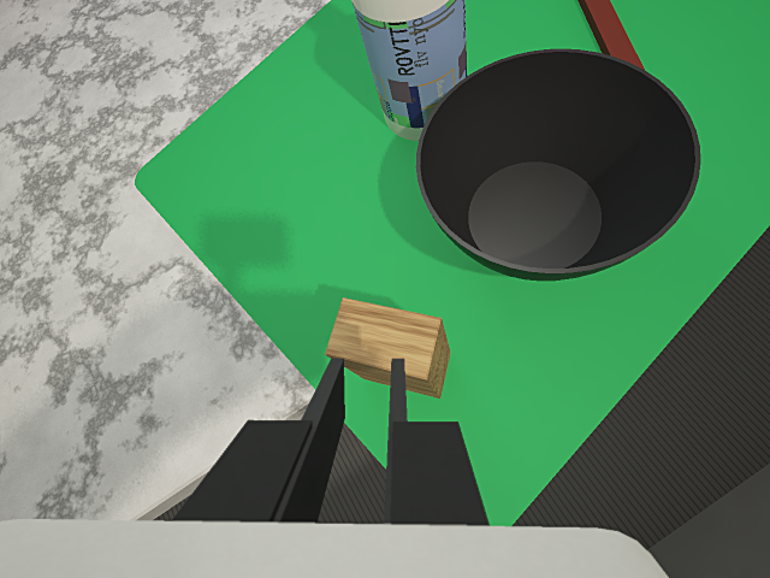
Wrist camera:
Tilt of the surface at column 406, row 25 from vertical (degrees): 1°
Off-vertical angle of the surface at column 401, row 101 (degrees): 0°
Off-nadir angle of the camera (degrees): 23°
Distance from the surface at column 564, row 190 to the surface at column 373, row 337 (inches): 7.2 inches
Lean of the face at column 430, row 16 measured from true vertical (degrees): 1°
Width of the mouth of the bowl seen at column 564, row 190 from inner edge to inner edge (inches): 5.5 inches
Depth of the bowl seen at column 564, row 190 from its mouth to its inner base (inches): 2.8 inches
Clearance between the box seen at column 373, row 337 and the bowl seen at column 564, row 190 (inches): 1.5 inches
